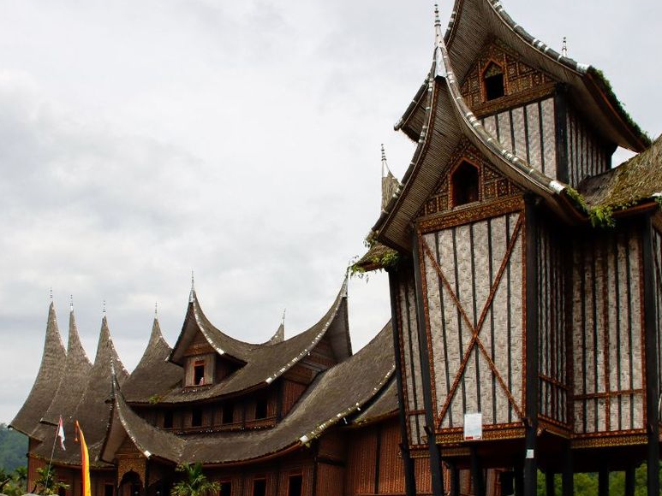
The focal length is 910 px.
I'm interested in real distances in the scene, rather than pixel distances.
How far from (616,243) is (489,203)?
2.42m

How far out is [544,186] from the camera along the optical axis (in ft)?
49.6

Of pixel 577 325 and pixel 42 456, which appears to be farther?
pixel 42 456

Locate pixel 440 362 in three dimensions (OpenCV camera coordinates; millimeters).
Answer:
(1942, 2024, 16131)

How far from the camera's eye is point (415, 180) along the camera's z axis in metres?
16.8

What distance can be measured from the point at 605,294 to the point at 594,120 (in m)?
4.13

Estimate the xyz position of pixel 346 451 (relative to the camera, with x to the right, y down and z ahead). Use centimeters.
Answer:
(46, 607, 2717)

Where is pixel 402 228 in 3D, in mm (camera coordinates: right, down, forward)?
(1349, -365, 17294)

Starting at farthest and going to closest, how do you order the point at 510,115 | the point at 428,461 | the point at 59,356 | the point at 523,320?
1. the point at 59,356
2. the point at 428,461
3. the point at 510,115
4. the point at 523,320

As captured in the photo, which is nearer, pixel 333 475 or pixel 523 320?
pixel 523 320

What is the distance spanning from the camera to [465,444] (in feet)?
51.3

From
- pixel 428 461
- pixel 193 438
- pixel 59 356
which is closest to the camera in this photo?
pixel 428 461

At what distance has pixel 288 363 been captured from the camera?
1223 inches

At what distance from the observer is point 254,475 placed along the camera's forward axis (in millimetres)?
28617

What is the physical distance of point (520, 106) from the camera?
17798 millimetres

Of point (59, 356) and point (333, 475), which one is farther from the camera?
point (59, 356)

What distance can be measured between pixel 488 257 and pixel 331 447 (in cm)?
1273

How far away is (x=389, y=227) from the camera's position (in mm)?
17239

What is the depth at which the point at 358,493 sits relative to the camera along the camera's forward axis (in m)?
26.3

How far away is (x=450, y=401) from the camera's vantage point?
1582cm

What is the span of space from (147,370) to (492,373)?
981 inches

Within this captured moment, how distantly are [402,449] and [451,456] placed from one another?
1920mm

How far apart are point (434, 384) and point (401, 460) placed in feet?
31.2
